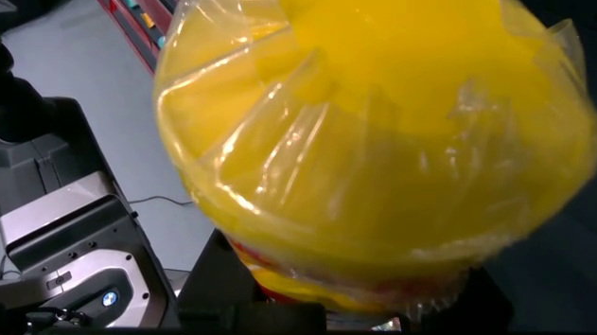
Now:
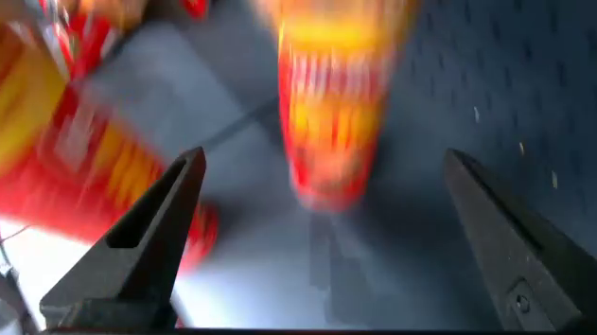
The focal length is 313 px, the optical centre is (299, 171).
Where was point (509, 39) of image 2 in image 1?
out of view
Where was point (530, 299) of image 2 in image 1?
on the gripper
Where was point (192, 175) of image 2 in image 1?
on the gripper
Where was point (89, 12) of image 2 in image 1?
out of view
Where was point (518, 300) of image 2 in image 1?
on the gripper
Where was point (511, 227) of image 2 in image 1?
on the gripper
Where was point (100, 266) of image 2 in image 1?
on the gripper
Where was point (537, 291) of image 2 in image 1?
on the gripper
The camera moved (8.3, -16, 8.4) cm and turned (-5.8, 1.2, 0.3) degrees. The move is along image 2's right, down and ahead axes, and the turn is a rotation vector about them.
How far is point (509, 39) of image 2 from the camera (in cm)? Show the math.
Match in image 1: out of view, so can't triangulate
Depth ≈ 21.0 cm
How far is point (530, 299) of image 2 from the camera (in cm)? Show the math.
Match in image 1: it moves with the camera, so can't triangulate
Depth ≈ 7.7 cm
